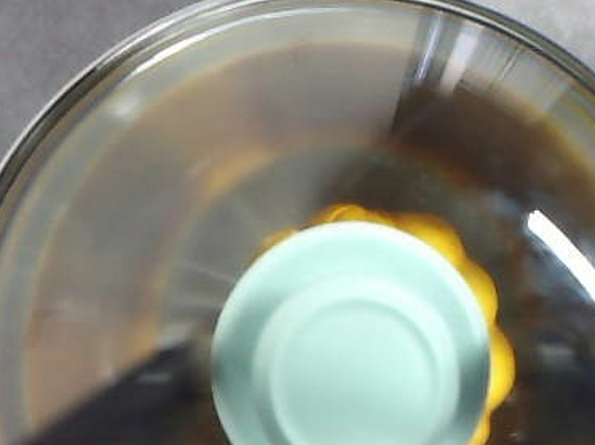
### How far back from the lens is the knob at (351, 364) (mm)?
The knob at (351, 364) appears at a camera distance of 103 mm.

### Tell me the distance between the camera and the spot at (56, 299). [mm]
The camera is separated from the spot at (56, 299) by 157 mm.

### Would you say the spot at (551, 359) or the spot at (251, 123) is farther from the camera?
Between the spot at (551, 359) and the spot at (251, 123), the object deeper in the scene is the spot at (251, 123).

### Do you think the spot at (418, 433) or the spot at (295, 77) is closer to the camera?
Of the spot at (295, 77) and the spot at (418, 433), the one nearer the lens is the spot at (418, 433).

